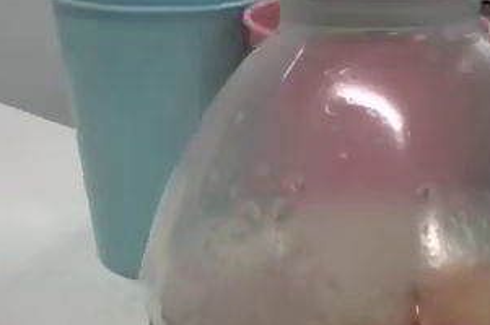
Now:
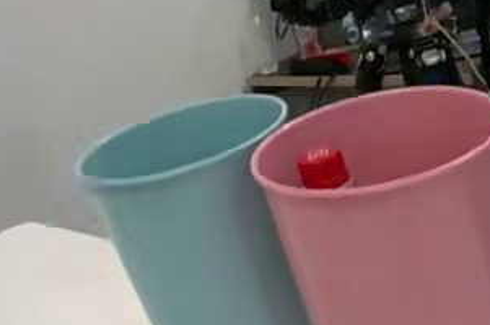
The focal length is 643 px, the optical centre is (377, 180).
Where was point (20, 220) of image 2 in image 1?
out of view
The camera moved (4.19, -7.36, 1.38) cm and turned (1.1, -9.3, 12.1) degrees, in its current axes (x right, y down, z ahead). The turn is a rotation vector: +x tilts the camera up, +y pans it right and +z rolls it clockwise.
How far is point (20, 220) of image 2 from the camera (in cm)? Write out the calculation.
Same point in image 1: out of view, so can't triangulate
Depth by eye ≈ 152.6 cm
